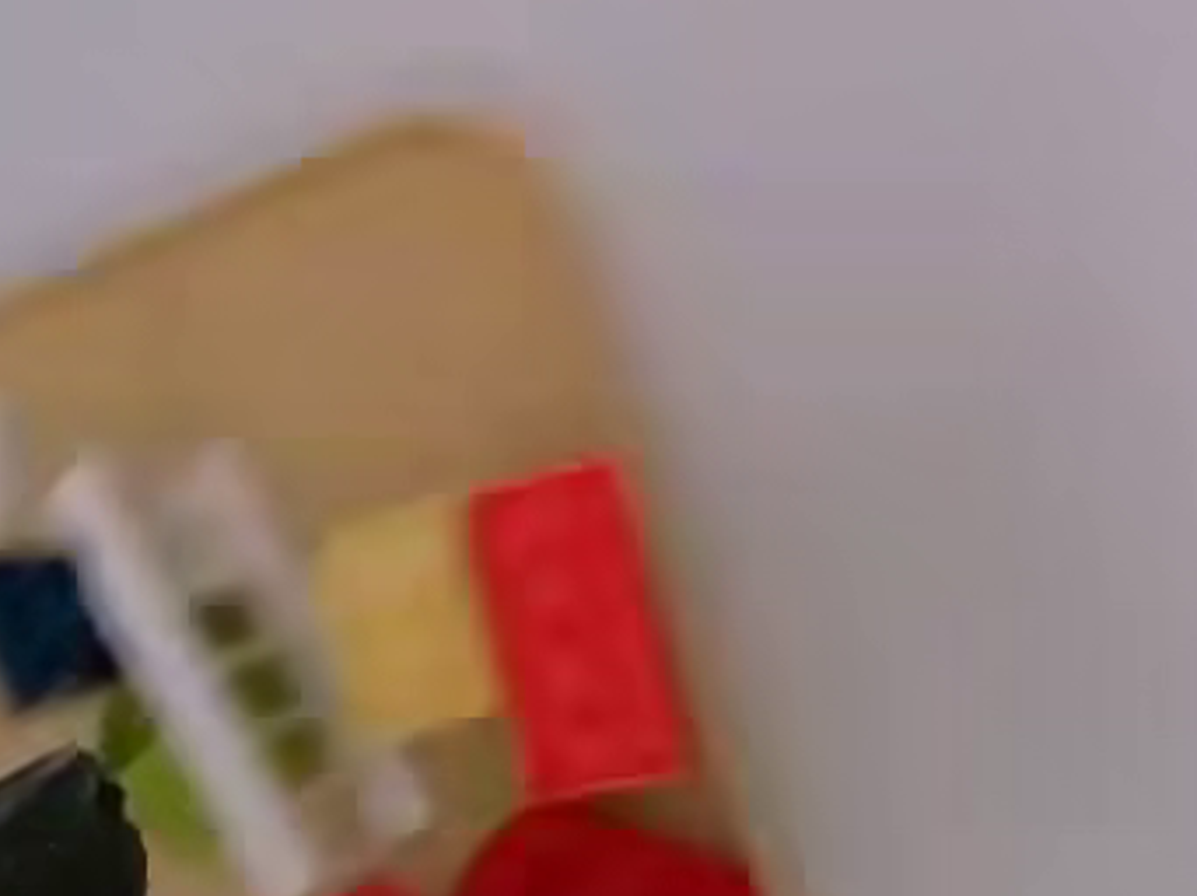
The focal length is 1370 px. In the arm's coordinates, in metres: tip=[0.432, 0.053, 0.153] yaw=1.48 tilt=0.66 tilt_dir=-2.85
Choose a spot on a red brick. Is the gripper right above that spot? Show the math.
Red brick: pixel (579, 621)
Where the gripper would land: (1044, 649)
Offset right in the image ≈ -0.089 m
Offset up in the image ≈ 0.005 m
Image right, in the arm's axes = (cos(yaw), sin(yaw)) = (cos(1.48), sin(1.48)) = (0.091, 0.996)
Image up, in the arm's axes = (-sin(yaw), cos(yaw)) = (-0.996, 0.091)
Move = offset right · image right + offset up · image up = -0.089 · (0.091, 0.996) + 0.005 · (-0.996, 0.091) = (-0.013, -0.088) m
Target = tip + move = (0.432, 0.053) + (-0.013, -0.088) = (0.419, -0.035) m
Length of the move = √((-0.013)² + (-0.088)²) = 0.089 m
Lined up (within 0.02 m)? 0.089 ≥ 0.02, so no
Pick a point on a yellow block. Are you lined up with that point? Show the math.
Yellow block: pixel (407, 614)
Where the gripper would land: (1044, 649)
Offset right in the image ≈ -0.124 m
Offset up in the image ≈ 0.006 m
Image right, in the arm's axes = (cos(yaw), sin(yaw)) = (cos(1.48), sin(1.48)) = (0.091, 0.996)
Image up, in the arm's axes = (-sin(yaw), cos(yaw)) = (-0.996, 0.091)
Move = offset right · image right + offset up · image up = -0.124 · (0.091, 0.996) + 0.006 · (-0.996, 0.091) = (-0.017, -0.123) m
Target = tip + move = (0.432, 0.053) + (-0.017, -0.123) = (0.415, -0.070) m
Length of the move = √((-0.017)² + (-0.123)²) = 0.124 m
Lined up (within 0.02 m)? 0.124 ≥ 0.02, so no
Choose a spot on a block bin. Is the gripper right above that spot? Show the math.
Block bin: pixel (418, 309)
Where the gripper would land: (1044, 649)
Offset right in the image ≈ -0.132 m
Offset up in the image ≈ 0.071 m
Image right, in the arm's axes = (cos(yaw), sin(yaw)) = (cos(1.48), sin(1.48)) = (0.091, 0.996)
Image up, in the arm's axes = (-sin(yaw), cos(yaw)) = (-0.996, 0.091)
Move = offset right · image right + offset up · image up = -0.132 · (0.091, 0.996) + 0.071 · (-0.996, 0.091) = (-0.083, -0.125) m
Target = tip + move = (0.432, 0.053) + (-0.083, -0.125) = (0.349, -0.072) m
Length of the move = √((-0.083)² + (-0.125)²) = 0.150 m
Lined up (within 0.02 m)? 0.150 ≥ 0.02, so no
